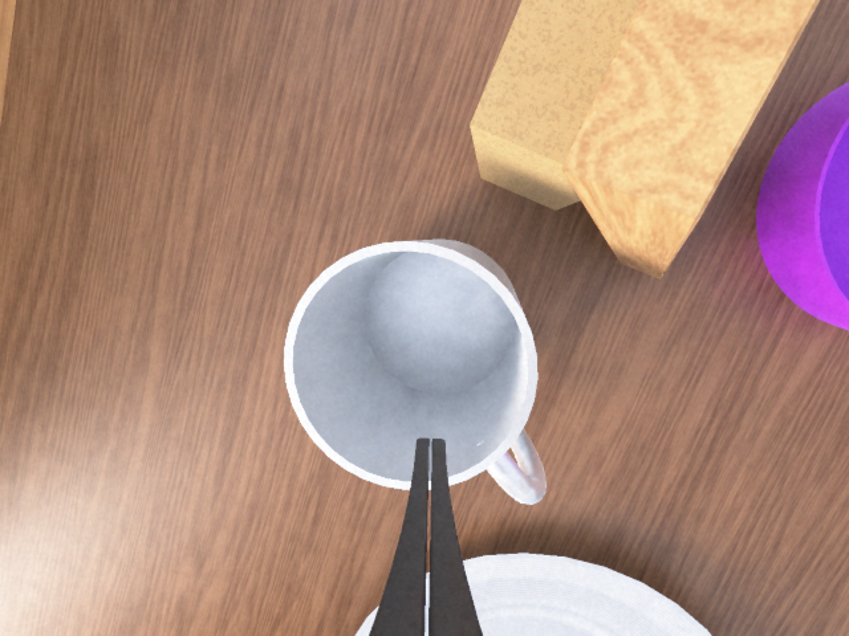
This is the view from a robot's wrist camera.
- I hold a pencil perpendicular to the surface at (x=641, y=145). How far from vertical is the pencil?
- About 18°
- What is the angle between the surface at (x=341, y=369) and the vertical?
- About 0°
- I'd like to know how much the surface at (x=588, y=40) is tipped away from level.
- About 0°
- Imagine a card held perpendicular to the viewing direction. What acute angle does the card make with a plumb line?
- About 77°
